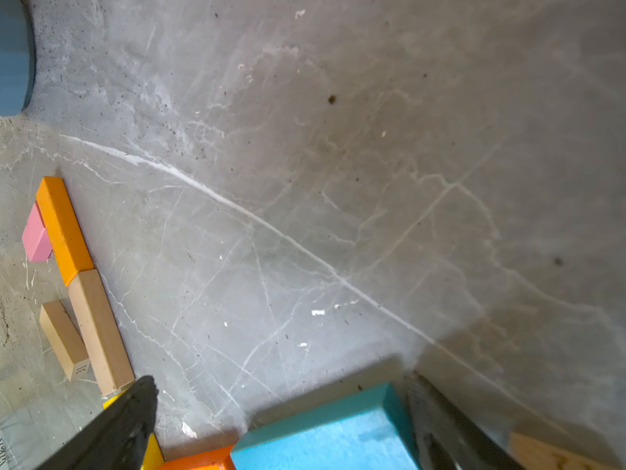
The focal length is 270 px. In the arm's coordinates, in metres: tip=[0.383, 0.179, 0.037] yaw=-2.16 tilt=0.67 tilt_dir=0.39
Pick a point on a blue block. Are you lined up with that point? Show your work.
Blue block: pixel (353, 436)
Spot straight below the gripper: (316, 352)
Offset right in the picture ~ 0.022 m
Offset up in the picture ~ -0.018 m
Picture right, in the arm's axes = (cos(yaw), sin(yaw)) = (cos(-2.16), sin(-2.16)) = (-0.556, -0.831)
Picture up, in the arm's axes = (-sin(yaw), cos(yaw)) = (0.831, -0.556)
Move = offset right * picture right + offset up * picture up = 0.022 * (-0.556, -0.831) + (-0.018) * (0.831, -0.556) = (-0.027, -0.008) m
New position = tip + move = (0.383, 0.179) + (-0.027, -0.008) = (0.356, 0.171) m
Distance to move = sqrt((-0.027)**2 + (-0.008)**2) = 0.028 m
Lined up (within 0.02 m)? 0.028 >= 0.02, so no
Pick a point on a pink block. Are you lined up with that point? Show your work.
Pink block: pixel (36, 243)
Spot straight below the gripper: (316, 352)
Offset right in the picture ~ -0.286 m
Offset up in the picture ~ 0.028 m
Picture right, in the arm's axes = (cos(yaw), sin(yaw)) = (cos(-2.16), sin(-2.16)) = (-0.556, -0.831)
Picture up, in the arm's axes = (-sin(yaw), cos(yaw)) = (0.831, -0.556)
Move = offset right * picture right + offset up * picture up = -0.286 * (-0.556, -0.831) + 0.028 * (0.831, -0.556) = (0.182, 0.222) m
New position = tip + move = (0.383, 0.179) + (0.182, 0.222) = (0.565, 0.401) m
Distance to move = sqrt(0.182**2 + 0.222**2) = 0.287 m
Lined up (within 0.02 m)? 0.287 >= 0.02, so no
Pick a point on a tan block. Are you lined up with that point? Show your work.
Tan block: pixel (113, 371)
Spot straight below the gripper: (316, 352)
Offset right in the picture ~ -0.158 m
Offset up in the picture ~ -0.054 m
Picture right, in the arm's axes = (cos(yaw), sin(yaw)) = (cos(-2.16), sin(-2.16)) = (-0.556, -0.831)
Picture up, in the arm's axes = (-sin(yaw), cos(yaw)) = (0.831, -0.556)
Move = offset right * picture right + offset up * picture up = -0.158 * (-0.556, -0.831) + (-0.054) * (0.831, -0.556) = (0.043, 0.161) m
New position = tip + move = (0.383, 0.179) + (0.043, 0.161) = (0.426, 0.340) m
Distance to move = sqrt(0.043**2 + 0.161**2) = 0.167 m
Lined up (within 0.02 m)? 0.167 >= 0.02, so no
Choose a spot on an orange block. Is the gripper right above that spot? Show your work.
Orange block: pixel (58, 213)
Spot straight below the gripper: (316, 352)
Offset right in the picture ~ -0.232 m
Offset up in the picture ~ 0.055 m
Picture right, in the arm's axes = (cos(yaw), sin(yaw)) = (cos(-2.16), sin(-2.16)) = (-0.556, -0.831)
Picture up, in the arm's axes = (-sin(yaw), cos(yaw)) = (0.831, -0.556)
Move = offset right * picture right + offset up * picture up = -0.232 * (-0.556, -0.831) + 0.055 * (0.831, -0.556) = (0.175, 0.162) m
New position = tip + move = (0.383, 0.179) + (0.175, 0.162) = (0.558, 0.341) m
Distance to move = sqrt(0.175**2 + 0.162**2) = 0.238 m
Lined up (within 0.02 m)? 0.238 >= 0.02, so no
